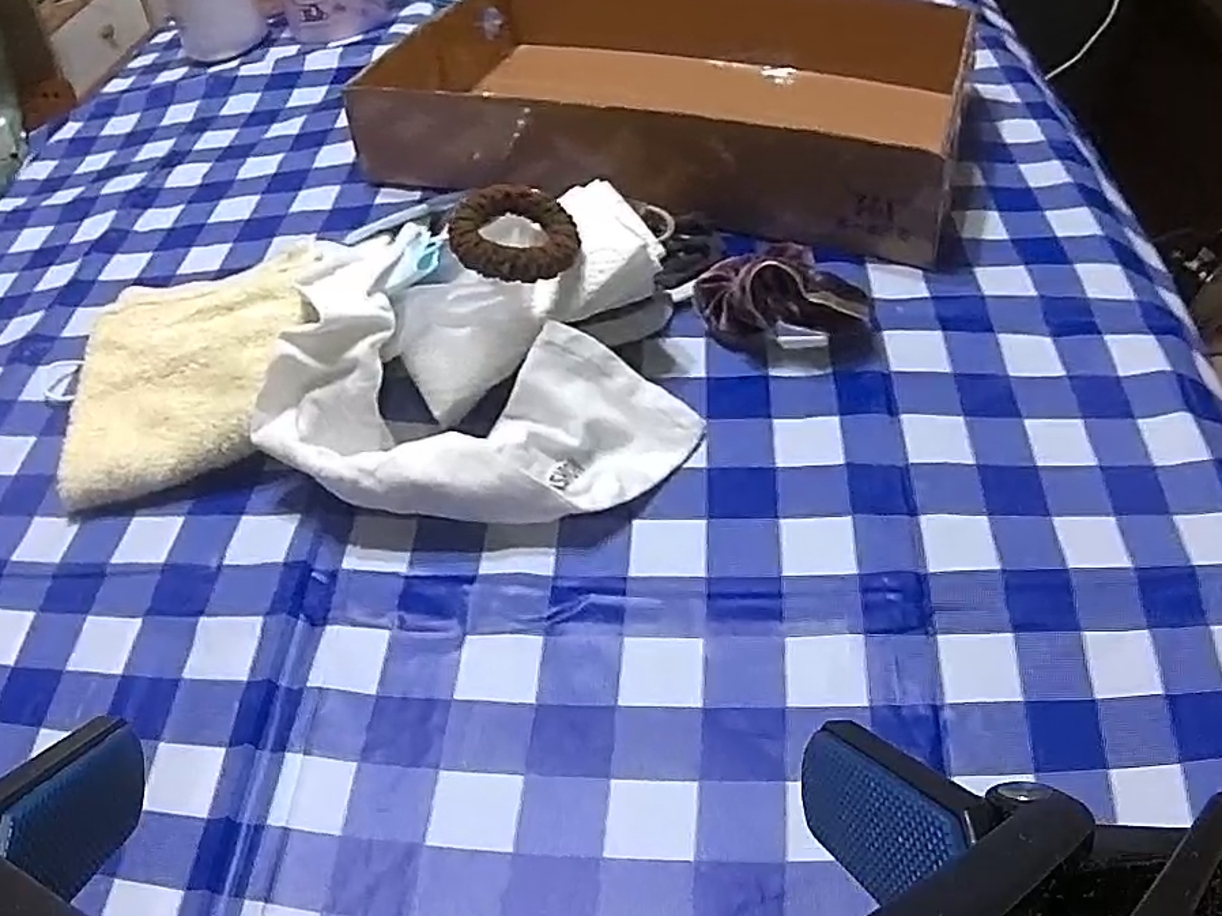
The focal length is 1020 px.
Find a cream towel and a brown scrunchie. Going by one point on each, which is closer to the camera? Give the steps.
Cream towel: at (176, 362), depth ≈ 44.8 cm
Brown scrunchie: at (478, 252), depth ≈ 38.8 cm
Comparison: 38.8 < 44.8
Closer: brown scrunchie
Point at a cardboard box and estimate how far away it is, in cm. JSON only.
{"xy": [856, 154], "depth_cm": 43.2}
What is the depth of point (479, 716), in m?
0.34
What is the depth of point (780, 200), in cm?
47.1
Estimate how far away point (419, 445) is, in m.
0.38
